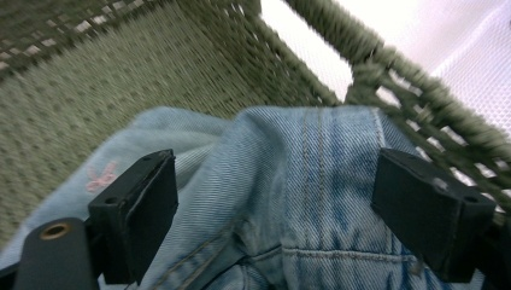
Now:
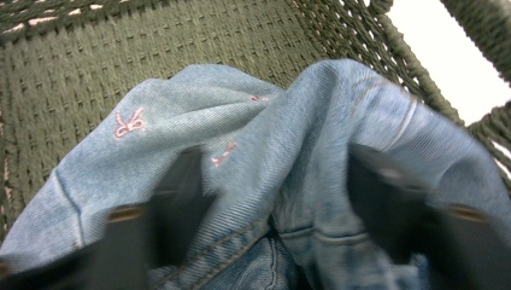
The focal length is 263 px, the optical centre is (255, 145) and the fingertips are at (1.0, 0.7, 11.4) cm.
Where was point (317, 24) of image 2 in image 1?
[219, 35]
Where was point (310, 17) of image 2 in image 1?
[211, 30]
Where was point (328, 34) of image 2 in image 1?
[230, 43]
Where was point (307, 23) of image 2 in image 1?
[214, 35]
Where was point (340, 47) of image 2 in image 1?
[241, 54]
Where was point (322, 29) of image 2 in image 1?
[224, 39]
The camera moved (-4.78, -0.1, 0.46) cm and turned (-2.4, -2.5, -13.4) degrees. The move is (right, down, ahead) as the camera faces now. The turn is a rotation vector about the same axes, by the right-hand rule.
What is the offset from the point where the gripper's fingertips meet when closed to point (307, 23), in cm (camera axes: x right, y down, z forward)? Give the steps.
Match in image 1: (214, 35)
Lens distortion: small
Corrected for the turn = (214, 35) rotated by (2.4, 2.5, 13.4) degrees = (253, 17)
Shift in x = 253 - 307 = -54 px
Pixels from centre = 253 - 255 = -2 px
Depth = (focal length * move right - pixels from centre * move ahead) / shift = (263 * (-4.78) - (-2) * 0.46) / (-54) = (-1257.14 - (-0.92)) / (-54) = -1256.22 / (-54) = 23.3 cm
Right of the camera = (x - centre x) * depth / focal length = (307 - 255) * 23.3 / 263 = 4.6 cm
Down from the camera = (y - centre y) * depth / focal length = (23 - 145) * 23.3 / 263 = -10.8 cm
From the fingertips = (right, down, depth) - fingertips = (4.6, -10.8, 23.3) - (1.0, 0.7, 11.4) = (3.6, -11.5, 11.9) cm
Is that point where the fingertips would close? no
